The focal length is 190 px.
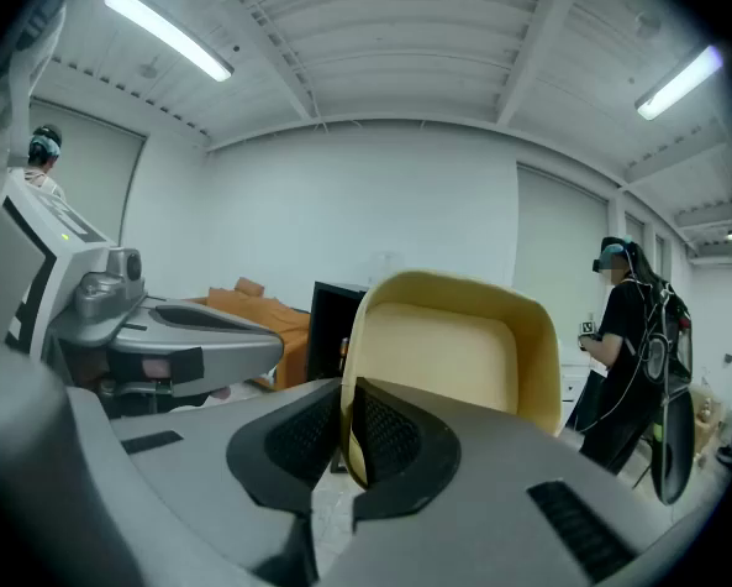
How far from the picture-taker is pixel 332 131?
167.7 cm

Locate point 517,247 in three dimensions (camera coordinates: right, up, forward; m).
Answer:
(1.449, 0.418, 1.490)

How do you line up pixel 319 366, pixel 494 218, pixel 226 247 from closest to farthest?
pixel 319 366
pixel 494 218
pixel 226 247

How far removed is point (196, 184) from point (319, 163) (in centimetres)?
200.4

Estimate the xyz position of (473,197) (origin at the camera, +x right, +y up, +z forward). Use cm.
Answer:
(100.7, 88.1, 149.3)

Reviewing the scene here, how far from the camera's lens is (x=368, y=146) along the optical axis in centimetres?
162.7

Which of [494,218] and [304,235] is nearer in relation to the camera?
[494,218]

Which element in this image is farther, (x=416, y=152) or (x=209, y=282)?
(x=209, y=282)

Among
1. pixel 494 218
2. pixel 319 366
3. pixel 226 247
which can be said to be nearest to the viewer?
pixel 319 366

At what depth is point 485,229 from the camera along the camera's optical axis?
150.0 centimetres

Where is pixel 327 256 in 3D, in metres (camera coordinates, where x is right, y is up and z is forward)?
(-0.377, 0.365, 1.795)

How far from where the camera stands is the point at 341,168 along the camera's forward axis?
1697 millimetres

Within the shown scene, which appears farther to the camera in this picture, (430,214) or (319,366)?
(430,214)

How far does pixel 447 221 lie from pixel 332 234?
1.091m

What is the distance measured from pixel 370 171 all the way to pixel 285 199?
98.2 centimetres

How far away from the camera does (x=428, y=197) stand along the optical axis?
5.154 feet

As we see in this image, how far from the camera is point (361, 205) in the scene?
5.557ft

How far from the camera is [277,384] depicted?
1.246 metres

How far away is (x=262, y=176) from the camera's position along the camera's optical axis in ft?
6.159

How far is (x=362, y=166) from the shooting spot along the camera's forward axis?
1.657m

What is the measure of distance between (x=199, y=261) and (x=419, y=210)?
300.2 cm

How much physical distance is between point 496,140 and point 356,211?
1.693 metres

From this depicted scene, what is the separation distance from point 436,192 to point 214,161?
10.800 ft
